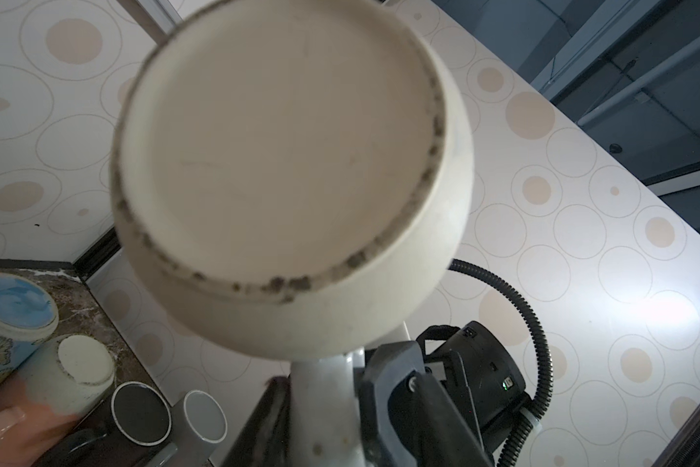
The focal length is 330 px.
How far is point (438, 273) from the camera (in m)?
0.064
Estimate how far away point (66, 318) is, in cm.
52.1
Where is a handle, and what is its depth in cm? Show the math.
Location: (328, 419)
Edges: (290, 430), (359, 423)
Apparent size = √((359 - 290)² + (430 - 423)²) = 69 px
True size ≈ 1.8 cm
Distance from the camera = focal length × true size / apparent size = 330 × 1.8 / 69 = 8.6 cm
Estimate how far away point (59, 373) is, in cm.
34.0
